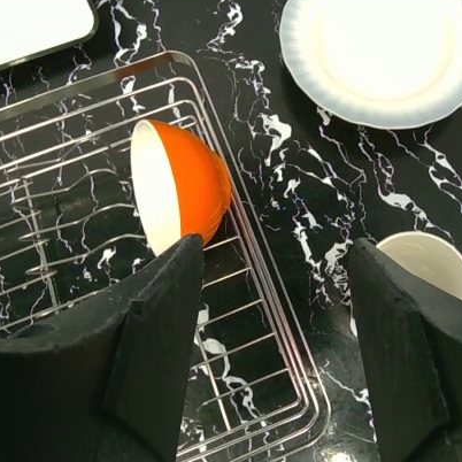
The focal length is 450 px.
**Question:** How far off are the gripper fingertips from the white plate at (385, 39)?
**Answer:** Distance is 38.8 centimetres.

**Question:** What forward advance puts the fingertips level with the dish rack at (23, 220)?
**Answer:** 18.2 centimetres.

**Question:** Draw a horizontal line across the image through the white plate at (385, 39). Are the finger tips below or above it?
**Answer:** The finger tips appear below the white plate at (385, 39) in the image.

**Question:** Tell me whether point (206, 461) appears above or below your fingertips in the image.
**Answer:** Point (206, 461) appears below the fingertips in the image.

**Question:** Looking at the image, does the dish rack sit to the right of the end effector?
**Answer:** No

